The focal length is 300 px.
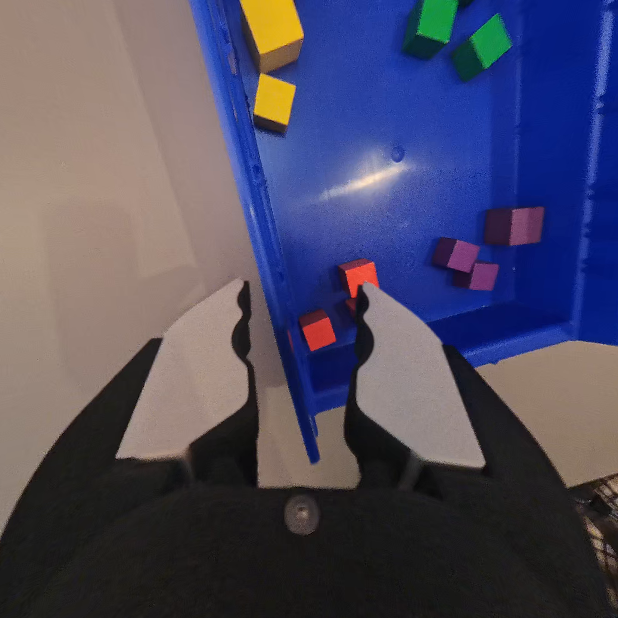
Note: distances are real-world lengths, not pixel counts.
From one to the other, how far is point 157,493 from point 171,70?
214mm

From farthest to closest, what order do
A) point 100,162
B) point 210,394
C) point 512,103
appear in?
point 512,103
point 100,162
point 210,394

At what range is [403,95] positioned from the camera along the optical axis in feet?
0.65

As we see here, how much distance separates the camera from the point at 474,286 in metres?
0.23

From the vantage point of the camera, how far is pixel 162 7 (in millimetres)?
163

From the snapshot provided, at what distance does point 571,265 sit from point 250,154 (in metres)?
0.22

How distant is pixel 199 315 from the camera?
0.10 meters

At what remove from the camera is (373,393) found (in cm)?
7.6

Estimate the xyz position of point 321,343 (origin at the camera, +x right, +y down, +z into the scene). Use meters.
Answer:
(0.008, 0.025, 0.217)

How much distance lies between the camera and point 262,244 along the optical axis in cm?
11.5

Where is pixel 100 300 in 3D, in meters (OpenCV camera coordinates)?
(-0.142, -0.006, 0.201)

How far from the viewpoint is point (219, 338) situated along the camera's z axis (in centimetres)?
9.1

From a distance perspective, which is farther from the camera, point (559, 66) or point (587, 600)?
point (559, 66)

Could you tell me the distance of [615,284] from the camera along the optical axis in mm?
188

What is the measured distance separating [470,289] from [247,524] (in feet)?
0.83

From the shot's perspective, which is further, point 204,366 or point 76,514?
point 204,366

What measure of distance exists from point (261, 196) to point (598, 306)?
22.6cm

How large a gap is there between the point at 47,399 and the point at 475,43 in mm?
364

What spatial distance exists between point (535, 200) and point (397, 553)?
10.04 inches

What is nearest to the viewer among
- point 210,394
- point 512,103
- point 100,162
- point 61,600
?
point 61,600

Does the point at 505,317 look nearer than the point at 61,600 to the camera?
No

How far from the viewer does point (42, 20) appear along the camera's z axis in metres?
0.15

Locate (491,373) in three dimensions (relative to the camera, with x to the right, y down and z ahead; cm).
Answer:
(16.9, 6.0, 28.3)
